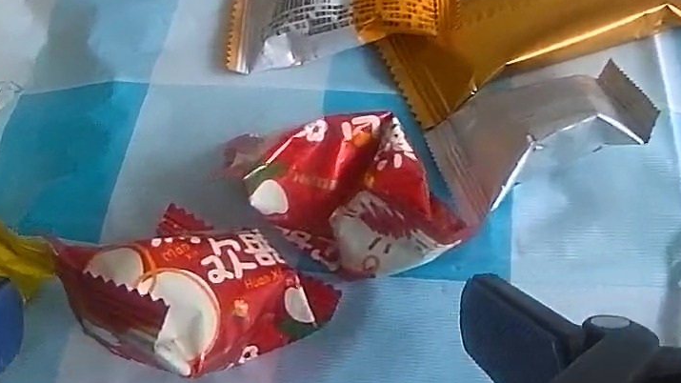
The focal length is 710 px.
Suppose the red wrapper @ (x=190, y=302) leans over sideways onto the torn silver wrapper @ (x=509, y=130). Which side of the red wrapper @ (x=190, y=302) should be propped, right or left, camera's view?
Right.
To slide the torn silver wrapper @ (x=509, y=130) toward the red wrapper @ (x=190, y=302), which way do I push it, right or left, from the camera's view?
Left.
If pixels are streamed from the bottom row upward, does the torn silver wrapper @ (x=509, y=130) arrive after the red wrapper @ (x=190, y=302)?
Yes.
